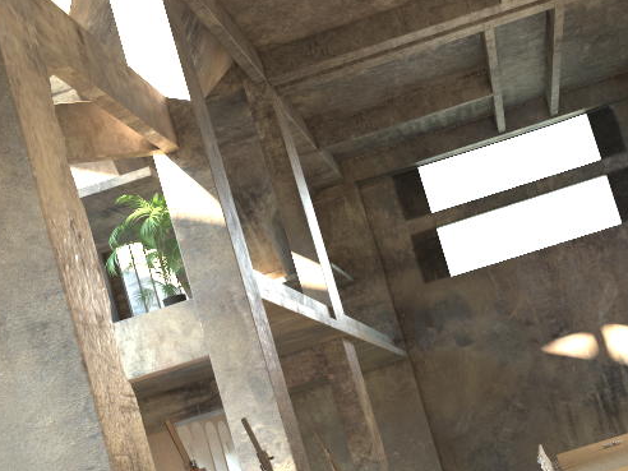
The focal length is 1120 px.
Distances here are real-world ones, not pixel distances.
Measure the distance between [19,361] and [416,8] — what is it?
52.0 feet

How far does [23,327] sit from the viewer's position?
6.16 meters

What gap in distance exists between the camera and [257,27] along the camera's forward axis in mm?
20140

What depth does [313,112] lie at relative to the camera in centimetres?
2550

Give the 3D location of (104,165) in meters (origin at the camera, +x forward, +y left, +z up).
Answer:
(16.29, 2.92, 0.97)

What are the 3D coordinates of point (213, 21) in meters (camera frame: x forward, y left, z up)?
(18.09, 1.53, 3.33)

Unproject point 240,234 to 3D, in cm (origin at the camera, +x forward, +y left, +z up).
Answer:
(1378, 87, 1)

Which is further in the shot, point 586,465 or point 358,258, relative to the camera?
point 358,258

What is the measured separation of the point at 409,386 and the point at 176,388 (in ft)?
31.8

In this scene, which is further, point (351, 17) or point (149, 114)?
point (351, 17)

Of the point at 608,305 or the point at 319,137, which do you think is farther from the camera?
the point at 608,305

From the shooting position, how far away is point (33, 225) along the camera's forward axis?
6.24 metres

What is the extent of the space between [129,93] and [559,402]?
19.1 m

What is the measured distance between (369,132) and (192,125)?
13.1 m

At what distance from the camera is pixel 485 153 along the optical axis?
58689 mm

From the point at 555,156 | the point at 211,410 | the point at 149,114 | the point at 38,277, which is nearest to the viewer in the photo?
the point at 38,277

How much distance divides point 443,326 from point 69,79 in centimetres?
1976

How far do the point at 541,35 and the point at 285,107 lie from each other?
5933mm

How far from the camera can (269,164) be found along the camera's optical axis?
823 inches

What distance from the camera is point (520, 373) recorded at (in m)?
28.7

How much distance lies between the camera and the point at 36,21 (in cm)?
999

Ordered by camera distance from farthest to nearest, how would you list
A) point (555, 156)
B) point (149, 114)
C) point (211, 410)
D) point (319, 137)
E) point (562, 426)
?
1. point (555, 156)
2. point (562, 426)
3. point (319, 137)
4. point (211, 410)
5. point (149, 114)

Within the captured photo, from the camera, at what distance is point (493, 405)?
28.7 metres
